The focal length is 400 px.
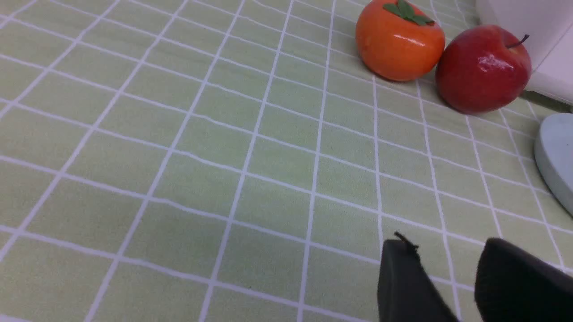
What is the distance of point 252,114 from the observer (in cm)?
29.6

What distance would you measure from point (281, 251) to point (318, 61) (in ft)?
0.694

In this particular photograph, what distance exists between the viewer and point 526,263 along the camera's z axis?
0.330 ft

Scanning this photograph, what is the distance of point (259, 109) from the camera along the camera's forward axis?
0.992ft

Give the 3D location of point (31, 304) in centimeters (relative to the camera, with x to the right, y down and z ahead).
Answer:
(-10.8, 5.8, 17.0)

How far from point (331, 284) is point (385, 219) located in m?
0.068

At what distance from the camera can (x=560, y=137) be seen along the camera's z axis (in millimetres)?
412

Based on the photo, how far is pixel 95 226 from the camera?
20.2 centimetres

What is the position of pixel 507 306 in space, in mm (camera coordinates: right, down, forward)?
(53, 34, 98)

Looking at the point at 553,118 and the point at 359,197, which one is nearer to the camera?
the point at 359,197

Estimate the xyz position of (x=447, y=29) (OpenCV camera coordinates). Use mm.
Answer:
(206, -178, 527)

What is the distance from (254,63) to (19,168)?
0.629 ft

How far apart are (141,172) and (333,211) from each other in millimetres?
119

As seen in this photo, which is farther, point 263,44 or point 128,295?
point 263,44

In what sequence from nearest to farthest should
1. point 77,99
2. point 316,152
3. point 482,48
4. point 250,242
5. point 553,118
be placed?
point 250,242 < point 77,99 < point 316,152 < point 482,48 < point 553,118

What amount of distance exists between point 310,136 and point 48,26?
205 millimetres

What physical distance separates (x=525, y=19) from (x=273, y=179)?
356mm

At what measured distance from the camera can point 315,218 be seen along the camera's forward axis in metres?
0.249

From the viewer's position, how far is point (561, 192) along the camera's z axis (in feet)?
1.118

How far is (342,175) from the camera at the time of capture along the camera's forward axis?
0.284 metres

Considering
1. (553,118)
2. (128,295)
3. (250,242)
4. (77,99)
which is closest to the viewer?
(128,295)

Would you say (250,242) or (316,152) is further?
(316,152)

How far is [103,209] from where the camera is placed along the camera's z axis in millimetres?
209
